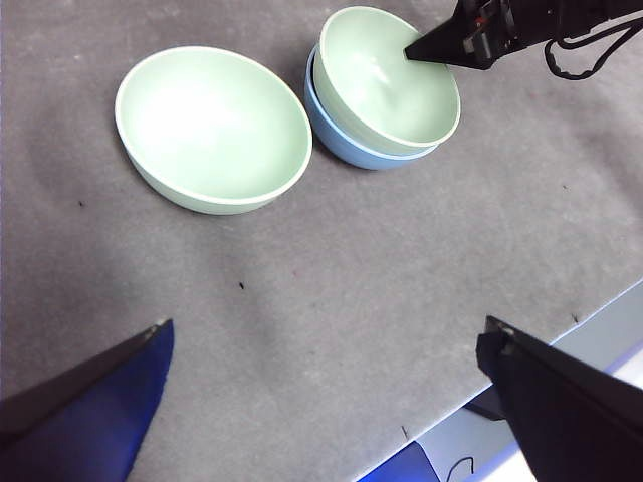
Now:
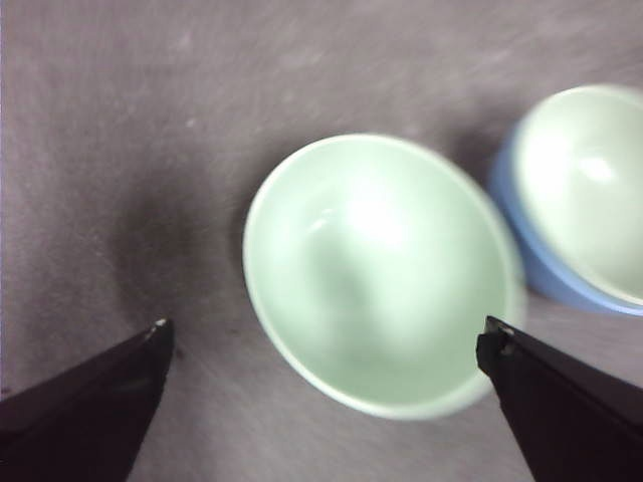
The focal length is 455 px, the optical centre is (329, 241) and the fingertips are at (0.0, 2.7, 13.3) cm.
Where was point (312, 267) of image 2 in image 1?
[174, 144]
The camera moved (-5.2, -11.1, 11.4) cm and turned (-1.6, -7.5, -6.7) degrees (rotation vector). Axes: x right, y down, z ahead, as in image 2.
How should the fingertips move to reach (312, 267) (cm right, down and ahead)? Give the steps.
Match in image 1: (174, 144)
Lens distortion: small
With the camera's turn undone = (174, 144) rotated by (1.6, 7.5, 6.7) degrees = (250, 121)
Shift in y = 121 - 267 = -146 px
Pixels from centre = 121 - 241 = -120 px
Depth = (focal length * move down - pixels from centre * move ahead) / shift = (455 * (-11.1) - (-120) * 11.4) / (-146) = (-5050.5 - (-1368)) / (-146) = -3682.5 / (-146) = 25.2 cm
Right of the camera = (x - centre x) * depth / focal length = (312 - 329) * 25.2 / 455 = -0.9 cm
Down from the camera = (y - centre y) * depth / focal length = (267 - 241) * 25.2 / 455 = 1.4 cm
From the fingertips = (right, down, depth) - fingertips = (-0.9, 1.4, 25.2) - (0.0, 2.7, 13.3) = (-0.9, -1.3, 11.9) cm
Between the fingers? no
